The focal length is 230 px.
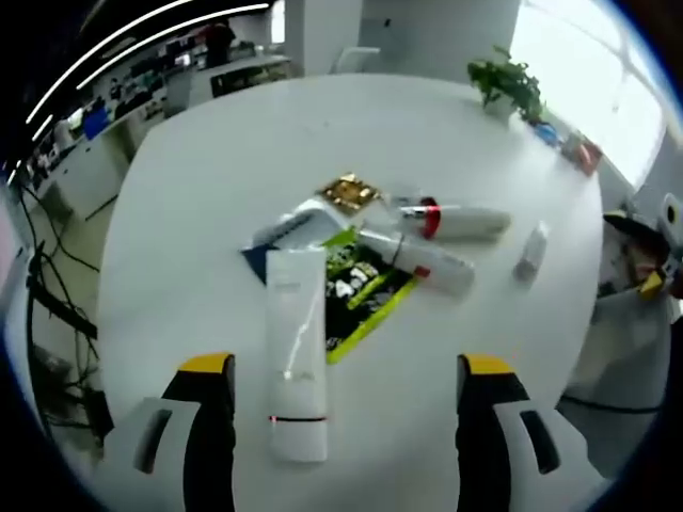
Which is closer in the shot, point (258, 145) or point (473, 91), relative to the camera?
point (258, 145)

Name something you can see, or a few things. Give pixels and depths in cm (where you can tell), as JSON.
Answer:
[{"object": "long white tube", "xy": [296, 363], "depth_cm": 15.3}, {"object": "red band", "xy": [431, 218]}, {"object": "round white table", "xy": [213, 181], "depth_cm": 30.1}, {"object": "small gold foil packet", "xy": [347, 192], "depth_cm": 29.0}, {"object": "potted plant", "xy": [510, 81]}, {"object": "small clear bottle", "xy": [530, 253]}]

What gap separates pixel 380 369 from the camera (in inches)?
6.78

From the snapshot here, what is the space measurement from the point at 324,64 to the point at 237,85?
1.260 meters

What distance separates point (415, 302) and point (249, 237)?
0.191 metres

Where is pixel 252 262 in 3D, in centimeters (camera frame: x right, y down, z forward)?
(-9.7, 0.8, 21.9)

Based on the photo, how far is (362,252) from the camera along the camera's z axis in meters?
0.234

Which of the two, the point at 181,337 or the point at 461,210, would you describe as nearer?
the point at 181,337

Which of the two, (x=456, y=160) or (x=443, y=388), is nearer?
(x=443, y=388)

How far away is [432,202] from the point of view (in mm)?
235

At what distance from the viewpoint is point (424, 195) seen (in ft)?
0.986

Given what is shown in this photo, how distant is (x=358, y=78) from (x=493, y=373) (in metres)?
1.052

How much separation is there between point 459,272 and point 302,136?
362mm

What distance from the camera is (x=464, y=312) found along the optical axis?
0.204 metres

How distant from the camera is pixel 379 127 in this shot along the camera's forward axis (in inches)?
16.72

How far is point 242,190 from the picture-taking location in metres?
0.289

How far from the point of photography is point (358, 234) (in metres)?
0.227

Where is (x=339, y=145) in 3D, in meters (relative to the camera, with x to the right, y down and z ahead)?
(-0.012, -0.192, 0.367)
